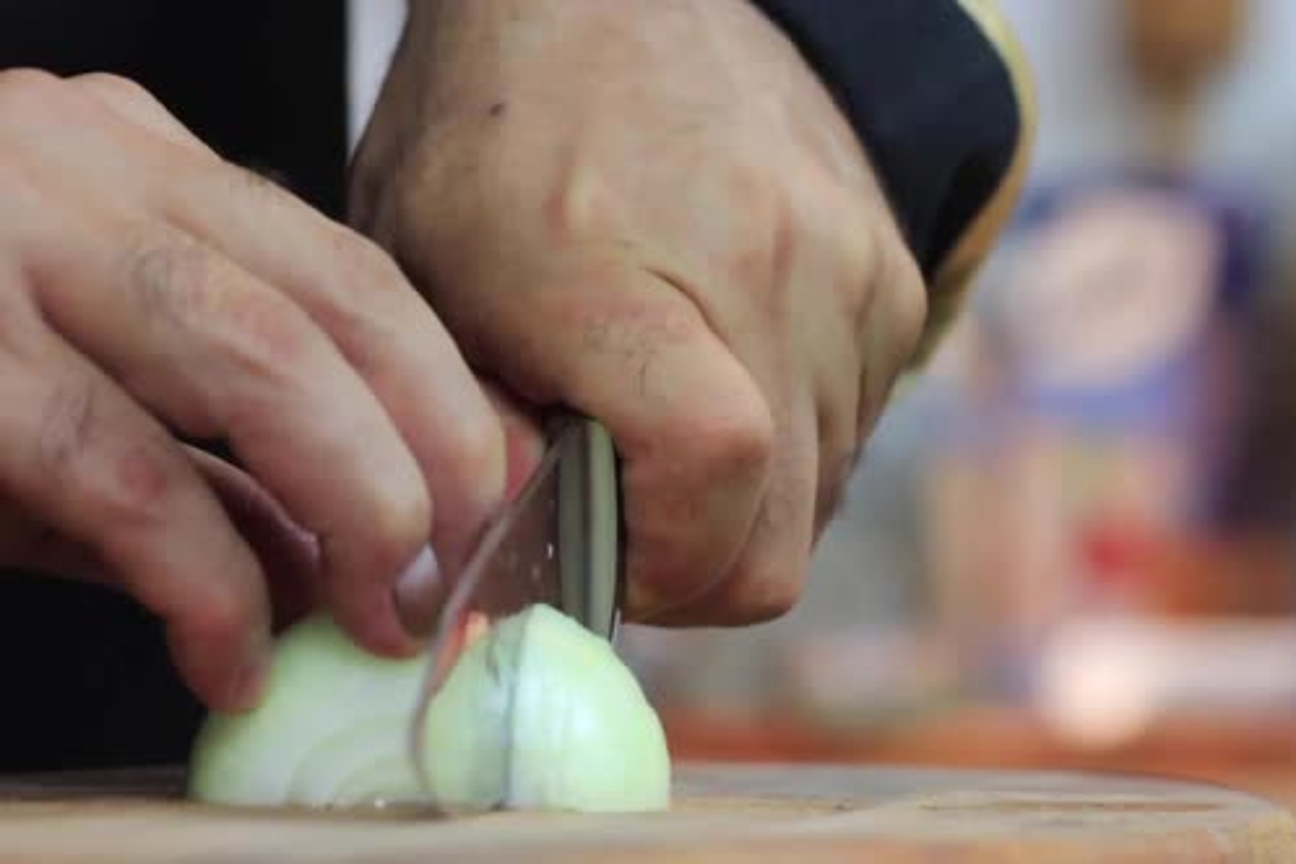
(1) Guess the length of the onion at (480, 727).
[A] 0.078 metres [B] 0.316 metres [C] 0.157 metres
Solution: A
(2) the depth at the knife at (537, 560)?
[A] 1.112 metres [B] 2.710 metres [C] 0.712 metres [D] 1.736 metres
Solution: C
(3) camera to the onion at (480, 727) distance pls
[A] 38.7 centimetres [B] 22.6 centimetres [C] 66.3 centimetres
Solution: C
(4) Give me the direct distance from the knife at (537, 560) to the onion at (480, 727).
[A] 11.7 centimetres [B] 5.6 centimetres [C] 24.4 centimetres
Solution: B
